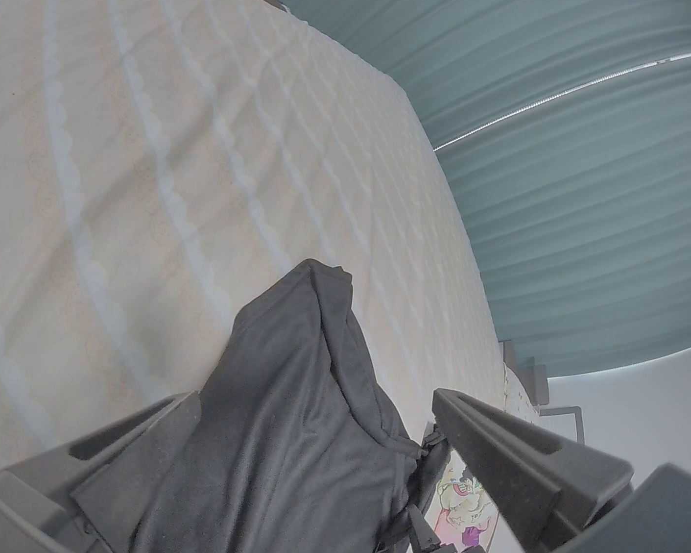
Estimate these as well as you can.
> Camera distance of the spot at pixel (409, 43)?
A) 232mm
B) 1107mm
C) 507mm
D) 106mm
B
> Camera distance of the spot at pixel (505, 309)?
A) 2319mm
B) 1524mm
B
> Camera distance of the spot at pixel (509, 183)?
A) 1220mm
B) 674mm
A
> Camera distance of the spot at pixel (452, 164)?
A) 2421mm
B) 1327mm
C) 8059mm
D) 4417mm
B
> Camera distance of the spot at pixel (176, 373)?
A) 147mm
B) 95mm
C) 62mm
A
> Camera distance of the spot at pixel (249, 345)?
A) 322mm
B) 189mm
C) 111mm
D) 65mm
B
